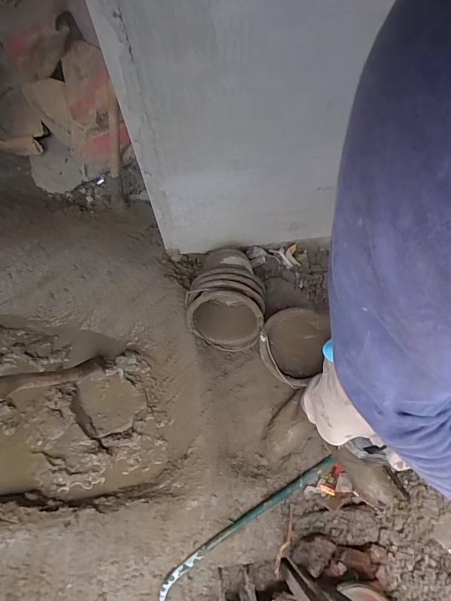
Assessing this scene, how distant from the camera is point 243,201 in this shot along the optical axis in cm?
121.9

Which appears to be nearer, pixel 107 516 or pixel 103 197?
pixel 107 516

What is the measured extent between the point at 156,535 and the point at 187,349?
0.567 metres

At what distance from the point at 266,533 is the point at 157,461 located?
396 millimetres

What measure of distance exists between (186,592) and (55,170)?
1740mm

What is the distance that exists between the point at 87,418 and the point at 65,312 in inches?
16.45

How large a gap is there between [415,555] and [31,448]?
1239 mm

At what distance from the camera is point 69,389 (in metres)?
1.358

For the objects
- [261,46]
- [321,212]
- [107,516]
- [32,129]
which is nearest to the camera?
[261,46]

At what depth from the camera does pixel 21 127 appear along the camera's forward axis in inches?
67.75

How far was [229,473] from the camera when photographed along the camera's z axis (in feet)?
3.923

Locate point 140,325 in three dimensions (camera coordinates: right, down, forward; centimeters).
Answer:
(-31.8, 9.3, 144.5)

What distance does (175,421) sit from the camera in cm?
129.0

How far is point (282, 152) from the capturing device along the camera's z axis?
1043 mm

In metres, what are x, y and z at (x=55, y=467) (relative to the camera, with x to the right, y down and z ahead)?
(-0.545, 0.538, 1.241)

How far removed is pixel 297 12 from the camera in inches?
27.24

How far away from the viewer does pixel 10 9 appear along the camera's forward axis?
1.458 m

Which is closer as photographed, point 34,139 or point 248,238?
point 248,238

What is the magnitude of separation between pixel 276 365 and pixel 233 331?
0.198 metres

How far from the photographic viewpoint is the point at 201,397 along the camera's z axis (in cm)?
130.3

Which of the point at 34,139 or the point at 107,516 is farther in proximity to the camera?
the point at 34,139

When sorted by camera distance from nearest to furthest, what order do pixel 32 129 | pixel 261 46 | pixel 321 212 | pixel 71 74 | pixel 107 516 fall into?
1. pixel 261 46
2. pixel 107 516
3. pixel 321 212
4. pixel 71 74
5. pixel 32 129

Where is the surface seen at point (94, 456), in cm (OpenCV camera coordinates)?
(-42.5, 50.9, 125.9)
